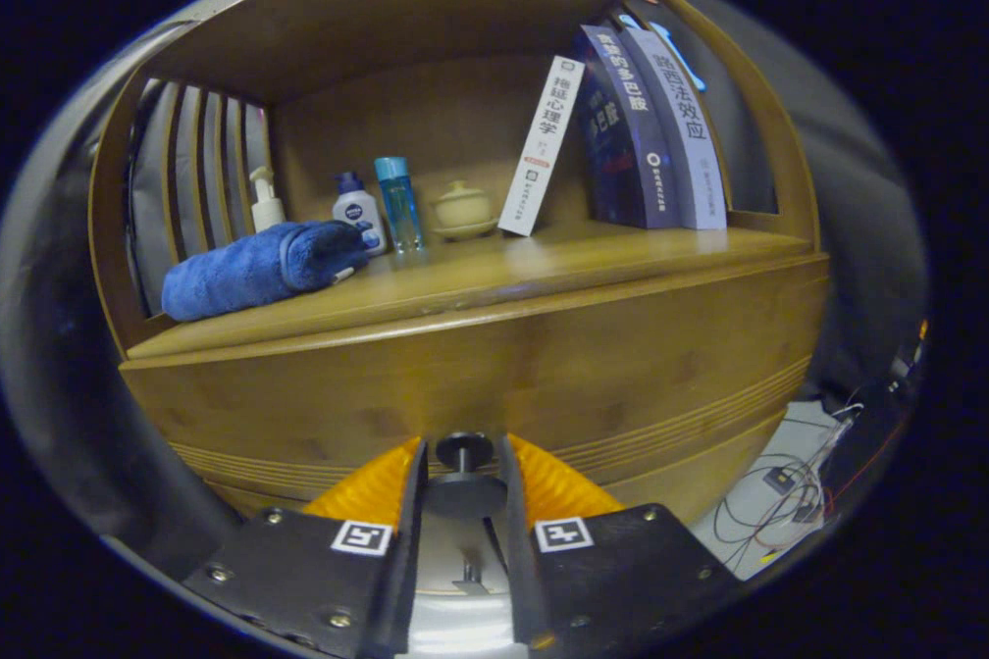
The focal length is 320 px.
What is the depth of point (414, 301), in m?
0.14
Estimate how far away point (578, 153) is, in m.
0.39
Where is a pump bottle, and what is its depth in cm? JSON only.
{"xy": [264, 203], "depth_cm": 34.5}
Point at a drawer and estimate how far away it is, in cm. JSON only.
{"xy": [519, 375], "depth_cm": 12.8}
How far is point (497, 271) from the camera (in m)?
0.16
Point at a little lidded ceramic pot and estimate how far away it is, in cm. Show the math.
Position in the image: (462, 210)
Opposite edges: (434, 212), (492, 207)
Size in pixels = sqrt((492 - 434)^2 + (212 - 207)^2) = 58 px
Real size ≈ 6.8 cm
Depth = focal length * real size / size in pixels = 320 * 6.8 / 58 = 37.5 cm
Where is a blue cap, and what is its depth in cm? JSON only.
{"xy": [349, 182], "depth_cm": 36.8}
